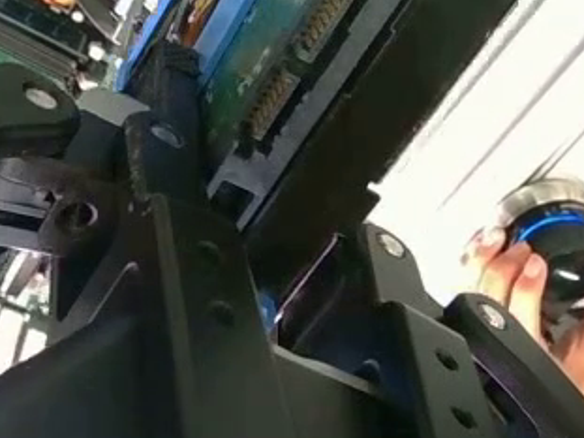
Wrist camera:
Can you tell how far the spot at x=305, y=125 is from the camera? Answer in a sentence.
The depth of the spot at x=305, y=125 is 11.3 centimetres.
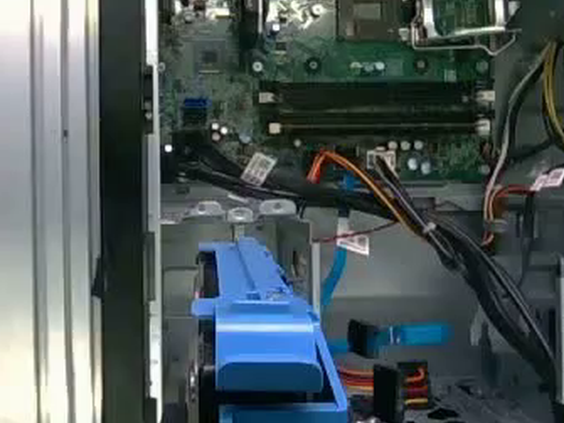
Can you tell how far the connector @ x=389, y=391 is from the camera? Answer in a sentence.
The depth of the connector @ x=389, y=391 is 30.8 centimetres.
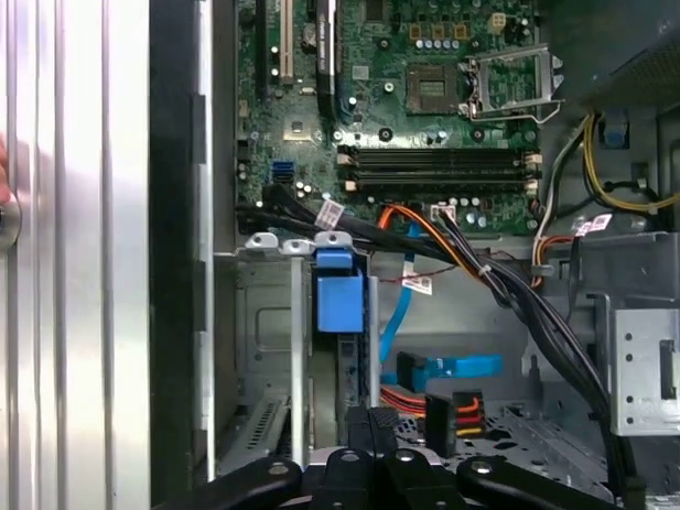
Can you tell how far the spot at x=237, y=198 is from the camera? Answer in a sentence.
The depth of the spot at x=237, y=198 is 34.7 centimetres.
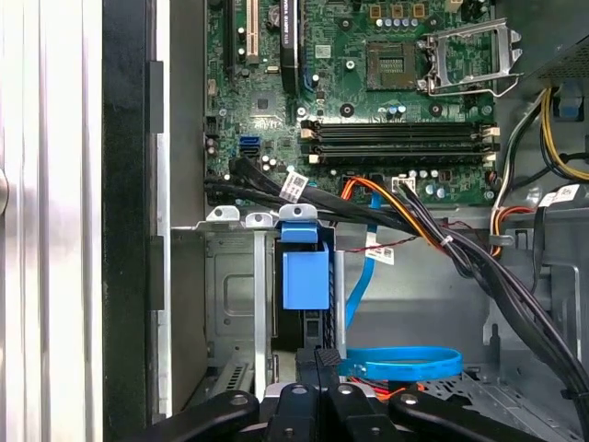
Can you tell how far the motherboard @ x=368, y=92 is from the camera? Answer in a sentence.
The depth of the motherboard @ x=368, y=92 is 31.0 centimetres.
